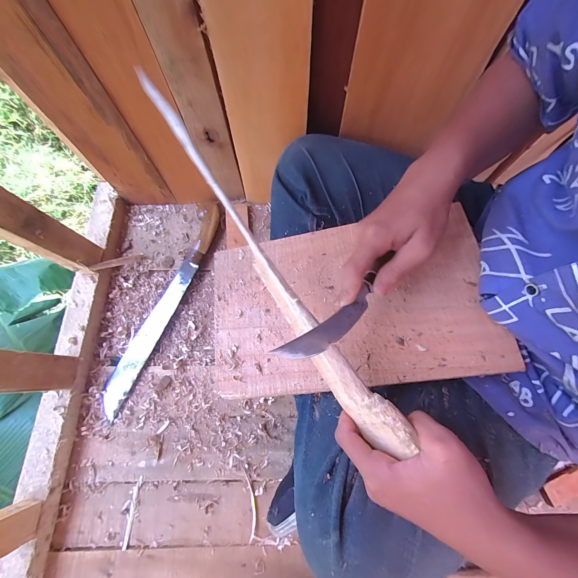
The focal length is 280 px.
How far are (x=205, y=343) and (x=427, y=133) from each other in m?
0.498

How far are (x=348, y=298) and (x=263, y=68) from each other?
0.316m

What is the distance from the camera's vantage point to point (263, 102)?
389 mm

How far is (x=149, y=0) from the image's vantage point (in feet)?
0.936

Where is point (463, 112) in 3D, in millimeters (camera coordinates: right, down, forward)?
(171, -173, 272)

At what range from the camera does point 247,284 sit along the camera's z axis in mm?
370

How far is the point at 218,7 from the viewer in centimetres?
28.5

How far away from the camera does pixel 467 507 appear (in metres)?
0.188

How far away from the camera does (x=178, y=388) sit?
48.4 centimetres

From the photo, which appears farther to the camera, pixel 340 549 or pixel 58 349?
pixel 58 349

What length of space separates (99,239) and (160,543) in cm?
52.2

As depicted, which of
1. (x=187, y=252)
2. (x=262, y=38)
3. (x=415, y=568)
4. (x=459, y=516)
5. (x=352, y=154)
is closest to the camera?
(x=459, y=516)

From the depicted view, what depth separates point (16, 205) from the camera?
373 millimetres

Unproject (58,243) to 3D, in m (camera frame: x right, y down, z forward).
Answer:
(-0.364, -0.072, 0.437)

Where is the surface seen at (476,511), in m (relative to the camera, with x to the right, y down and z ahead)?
(0.126, 0.149, 0.187)

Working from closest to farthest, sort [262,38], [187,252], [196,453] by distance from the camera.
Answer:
[262,38] < [196,453] < [187,252]

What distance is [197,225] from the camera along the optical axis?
58.2 centimetres

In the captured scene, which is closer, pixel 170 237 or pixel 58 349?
pixel 58 349

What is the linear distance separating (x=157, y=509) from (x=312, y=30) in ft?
2.215

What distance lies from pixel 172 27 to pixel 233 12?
2.86 inches

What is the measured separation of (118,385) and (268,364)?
32.0 cm

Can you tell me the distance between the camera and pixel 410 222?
237 mm

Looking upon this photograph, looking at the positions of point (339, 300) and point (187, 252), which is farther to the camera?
point (187, 252)
